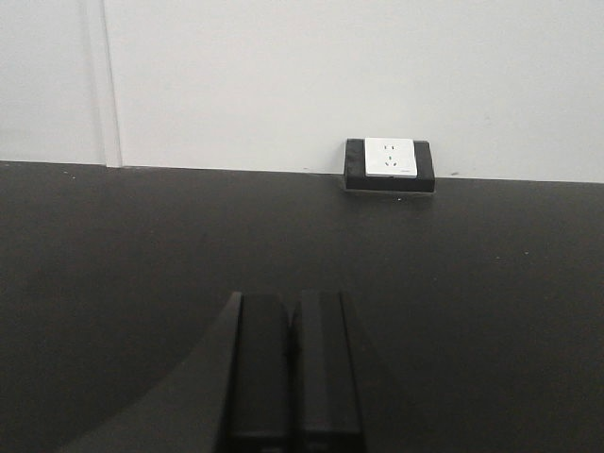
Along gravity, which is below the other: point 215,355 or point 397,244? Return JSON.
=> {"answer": "point 397,244"}
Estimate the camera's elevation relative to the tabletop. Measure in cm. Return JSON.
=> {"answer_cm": 25}
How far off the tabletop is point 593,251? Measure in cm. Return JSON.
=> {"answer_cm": 0}
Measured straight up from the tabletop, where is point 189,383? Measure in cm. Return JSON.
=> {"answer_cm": 20}
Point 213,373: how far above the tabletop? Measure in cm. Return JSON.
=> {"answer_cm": 20}
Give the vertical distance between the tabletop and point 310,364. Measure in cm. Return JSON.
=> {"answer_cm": 19}
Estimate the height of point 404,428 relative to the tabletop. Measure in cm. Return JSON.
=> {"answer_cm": 20}
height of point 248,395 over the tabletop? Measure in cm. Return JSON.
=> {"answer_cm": 19}
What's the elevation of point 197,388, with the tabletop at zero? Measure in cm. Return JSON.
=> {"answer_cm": 20}
